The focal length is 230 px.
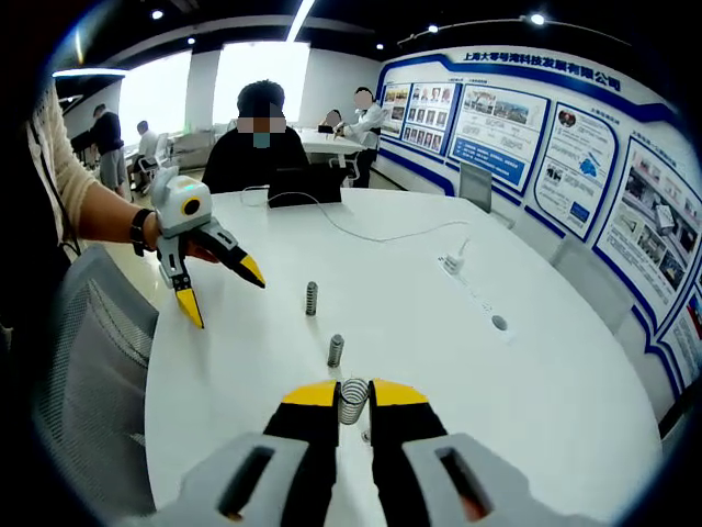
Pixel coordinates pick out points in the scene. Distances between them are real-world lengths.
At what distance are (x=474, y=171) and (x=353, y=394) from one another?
6.868ft

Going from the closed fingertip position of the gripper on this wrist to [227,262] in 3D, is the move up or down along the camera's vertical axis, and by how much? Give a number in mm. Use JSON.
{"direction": "up", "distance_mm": 74}

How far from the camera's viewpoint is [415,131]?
290.2cm

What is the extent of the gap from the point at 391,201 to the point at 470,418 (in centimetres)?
72.1

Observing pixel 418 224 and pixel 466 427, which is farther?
pixel 418 224

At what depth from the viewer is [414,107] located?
2770 millimetres

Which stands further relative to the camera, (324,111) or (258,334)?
(324,111)

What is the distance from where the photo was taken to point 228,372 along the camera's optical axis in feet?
0.777

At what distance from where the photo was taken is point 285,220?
56.7 cm

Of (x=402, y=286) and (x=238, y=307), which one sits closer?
(x=238, y=307)

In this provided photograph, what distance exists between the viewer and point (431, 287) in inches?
17.34

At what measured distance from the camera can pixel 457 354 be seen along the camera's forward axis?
0.318 metres

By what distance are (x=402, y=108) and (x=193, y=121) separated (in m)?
3.677

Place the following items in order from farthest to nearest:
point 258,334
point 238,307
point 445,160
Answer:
1. point 445,160
2. point 238,307
3. point 258,334

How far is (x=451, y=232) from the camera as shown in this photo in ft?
2.233

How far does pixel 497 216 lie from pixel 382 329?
6.894 feet

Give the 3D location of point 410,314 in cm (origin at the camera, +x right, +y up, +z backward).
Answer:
(9.2, -7.1, -37.3)

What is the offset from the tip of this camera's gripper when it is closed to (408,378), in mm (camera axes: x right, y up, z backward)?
(66, -79, -153)

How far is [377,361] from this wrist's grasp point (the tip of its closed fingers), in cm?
18.0

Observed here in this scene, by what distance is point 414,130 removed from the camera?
2.916 meters

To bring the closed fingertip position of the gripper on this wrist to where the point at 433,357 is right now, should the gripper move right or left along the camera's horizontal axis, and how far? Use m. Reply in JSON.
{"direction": "right", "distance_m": 0.111}

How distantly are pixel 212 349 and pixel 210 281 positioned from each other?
145mm

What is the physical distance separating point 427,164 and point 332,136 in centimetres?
133.0

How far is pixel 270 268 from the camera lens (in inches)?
16.04

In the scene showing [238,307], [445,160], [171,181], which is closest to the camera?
[171,181]

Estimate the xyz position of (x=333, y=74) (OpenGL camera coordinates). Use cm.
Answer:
(-40.3, 371.4, -314.9)

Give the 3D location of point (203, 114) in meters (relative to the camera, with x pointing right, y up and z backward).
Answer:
(-2.704, 2.796, -2.722)
